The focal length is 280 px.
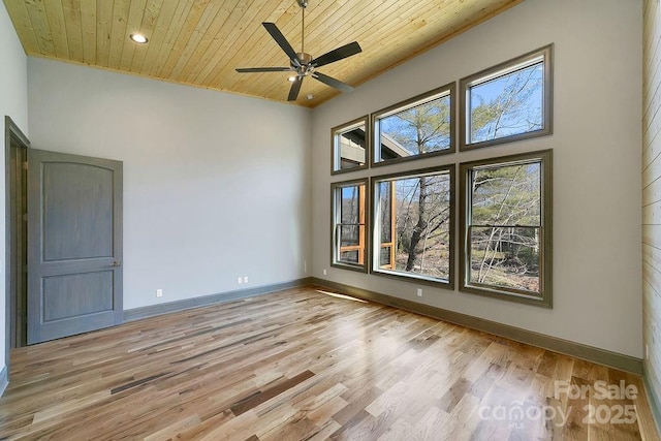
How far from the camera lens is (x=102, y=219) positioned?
12.7ft

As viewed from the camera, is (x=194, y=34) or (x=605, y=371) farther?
(x=194, y=34)

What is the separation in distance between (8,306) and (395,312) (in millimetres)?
4443

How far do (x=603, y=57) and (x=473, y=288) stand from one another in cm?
275

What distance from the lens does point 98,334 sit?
3.68m

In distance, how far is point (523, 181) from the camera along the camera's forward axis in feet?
10.9

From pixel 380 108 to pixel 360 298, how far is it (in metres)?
3.39

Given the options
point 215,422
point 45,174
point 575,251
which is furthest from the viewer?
point 45,174

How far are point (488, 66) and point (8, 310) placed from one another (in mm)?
5791

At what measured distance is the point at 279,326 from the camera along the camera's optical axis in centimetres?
385

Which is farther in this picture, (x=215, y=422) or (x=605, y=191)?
(x=605, y=191)

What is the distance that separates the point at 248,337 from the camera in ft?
11.6

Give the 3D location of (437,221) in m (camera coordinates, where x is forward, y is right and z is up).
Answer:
(4.25, 1.61, -0.02)

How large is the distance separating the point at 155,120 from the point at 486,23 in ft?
16.0

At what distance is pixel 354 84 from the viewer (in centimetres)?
519

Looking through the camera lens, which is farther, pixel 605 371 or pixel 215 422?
pixel 605 371

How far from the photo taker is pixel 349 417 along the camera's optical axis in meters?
2.08

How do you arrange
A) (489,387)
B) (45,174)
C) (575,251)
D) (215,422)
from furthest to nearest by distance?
(45,174)
(575,251)
(489,387)
(215,422)

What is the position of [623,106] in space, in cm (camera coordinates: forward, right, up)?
(263, 274, 106)

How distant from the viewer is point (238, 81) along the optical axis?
478cm

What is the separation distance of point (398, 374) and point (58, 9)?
5.10m

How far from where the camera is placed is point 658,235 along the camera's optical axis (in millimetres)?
1969

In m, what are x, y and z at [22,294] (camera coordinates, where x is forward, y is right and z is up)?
(3.38, -3.70, -0.89)
